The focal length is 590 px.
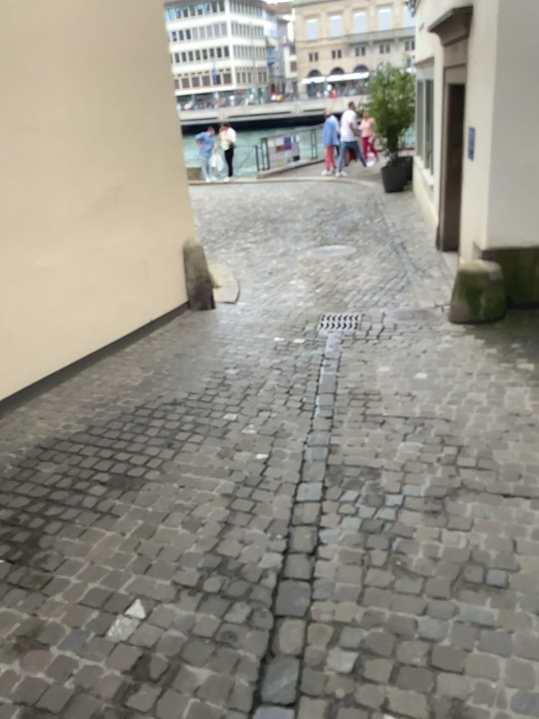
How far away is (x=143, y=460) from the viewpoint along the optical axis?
317 centimetres

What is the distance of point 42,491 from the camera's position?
2.92 m

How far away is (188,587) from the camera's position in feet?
7.34

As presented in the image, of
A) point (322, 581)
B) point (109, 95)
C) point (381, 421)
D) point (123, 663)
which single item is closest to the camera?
point (123, 663)

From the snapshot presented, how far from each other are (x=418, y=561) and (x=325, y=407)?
1.51 metres

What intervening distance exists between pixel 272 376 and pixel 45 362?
1601 mm

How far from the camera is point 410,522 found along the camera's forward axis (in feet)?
8.22

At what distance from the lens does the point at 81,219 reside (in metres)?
4.36

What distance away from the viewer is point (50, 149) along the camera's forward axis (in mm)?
4027

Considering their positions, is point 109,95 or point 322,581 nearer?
point 322,581

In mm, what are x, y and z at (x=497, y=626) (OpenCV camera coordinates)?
(746, 895, 1922)

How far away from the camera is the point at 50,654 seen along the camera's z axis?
1.96 m

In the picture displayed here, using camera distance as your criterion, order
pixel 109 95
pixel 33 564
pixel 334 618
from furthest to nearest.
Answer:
pixel 109 95, pixel 33 564, pixel 334 618

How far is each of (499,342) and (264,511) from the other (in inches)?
102

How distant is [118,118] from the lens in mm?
4789

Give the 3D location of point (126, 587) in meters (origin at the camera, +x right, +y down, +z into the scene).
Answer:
(-0.54, 0.90, 2.25)

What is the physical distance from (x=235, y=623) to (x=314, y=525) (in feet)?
2.05

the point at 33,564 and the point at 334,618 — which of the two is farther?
the point at 33,564

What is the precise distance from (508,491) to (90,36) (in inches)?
164

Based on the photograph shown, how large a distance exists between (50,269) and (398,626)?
3.24 m

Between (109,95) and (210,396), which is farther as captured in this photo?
(109,95)

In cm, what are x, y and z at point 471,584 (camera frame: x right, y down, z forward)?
(73, 83, 212)

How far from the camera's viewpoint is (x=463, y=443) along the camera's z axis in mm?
3098
